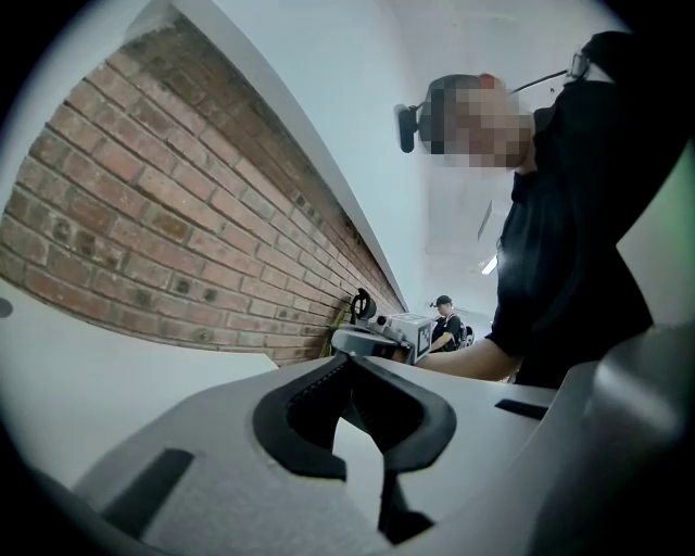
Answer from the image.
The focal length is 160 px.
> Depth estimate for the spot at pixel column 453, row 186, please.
73.7 inches
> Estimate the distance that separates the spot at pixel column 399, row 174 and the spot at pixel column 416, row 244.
48.4 inches
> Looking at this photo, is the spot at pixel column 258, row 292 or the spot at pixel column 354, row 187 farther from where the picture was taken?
the spot at pixel column 354, row 187
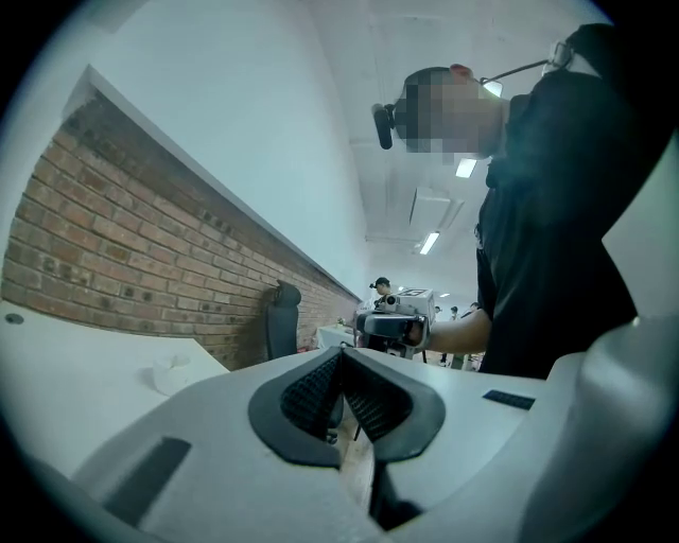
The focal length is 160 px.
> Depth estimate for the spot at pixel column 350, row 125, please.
59.8 inches
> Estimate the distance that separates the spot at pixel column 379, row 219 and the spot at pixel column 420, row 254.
68.7 inches
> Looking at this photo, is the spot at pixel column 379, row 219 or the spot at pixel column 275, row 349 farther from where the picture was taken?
the spot at pixel column 379, row 219
